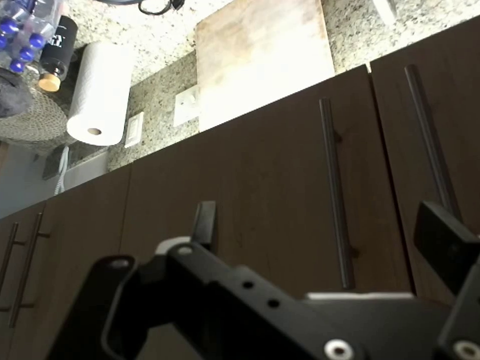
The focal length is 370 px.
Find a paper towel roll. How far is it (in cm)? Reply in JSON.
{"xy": [100, 96], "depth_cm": 109.2}
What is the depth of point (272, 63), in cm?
89.0
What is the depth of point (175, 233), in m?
0.504
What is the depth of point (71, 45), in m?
1.058
